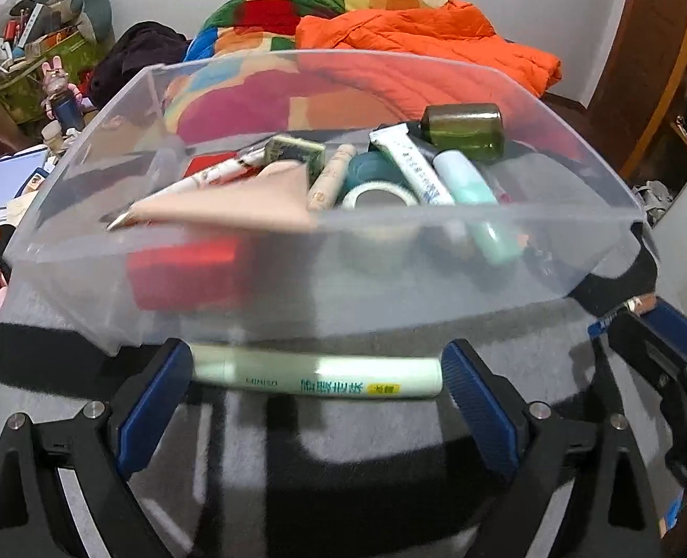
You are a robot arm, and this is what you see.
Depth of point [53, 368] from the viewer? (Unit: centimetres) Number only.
10.6
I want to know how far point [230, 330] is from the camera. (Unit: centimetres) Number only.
11.9
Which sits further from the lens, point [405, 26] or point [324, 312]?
point [405, 26]
